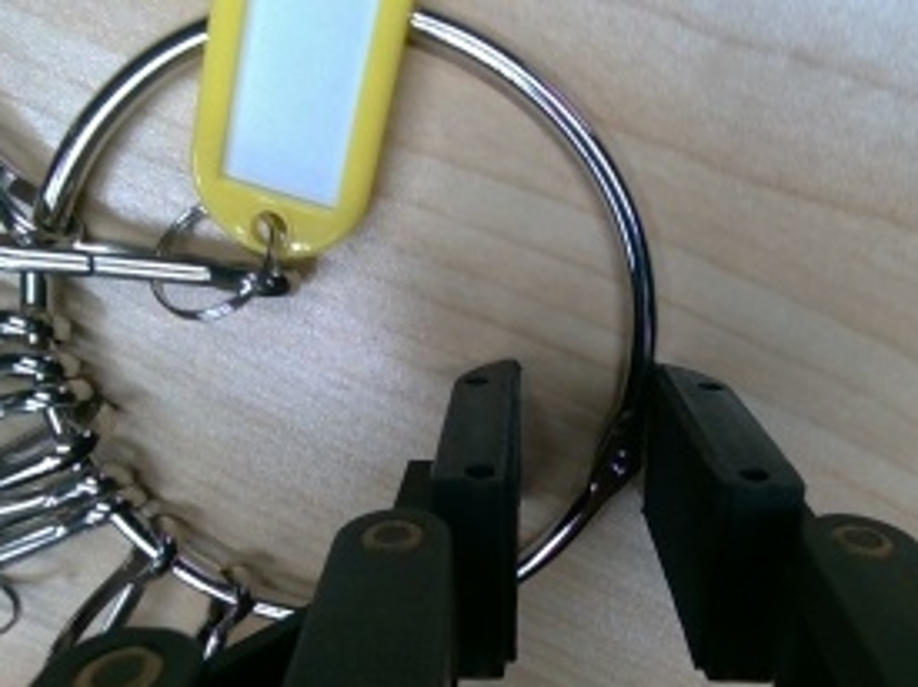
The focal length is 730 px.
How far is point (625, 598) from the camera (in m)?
0.120
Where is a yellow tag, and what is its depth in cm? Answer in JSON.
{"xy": [298, 55], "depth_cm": 8.3}
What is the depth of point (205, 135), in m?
0.087
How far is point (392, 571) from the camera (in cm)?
6.4
